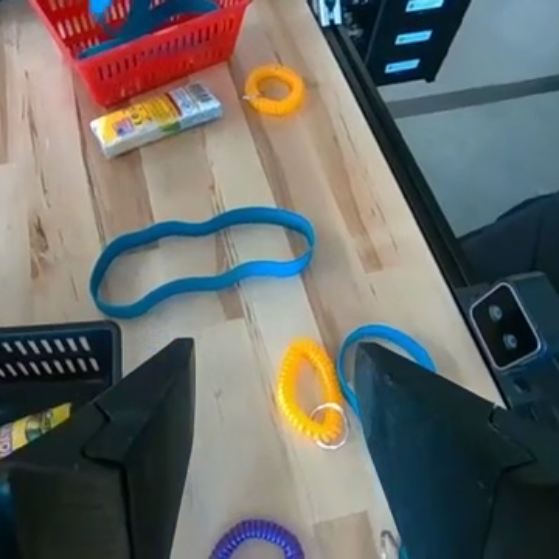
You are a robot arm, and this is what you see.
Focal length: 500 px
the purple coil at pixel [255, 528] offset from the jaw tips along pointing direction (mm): 109
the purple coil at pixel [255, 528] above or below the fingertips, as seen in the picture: below
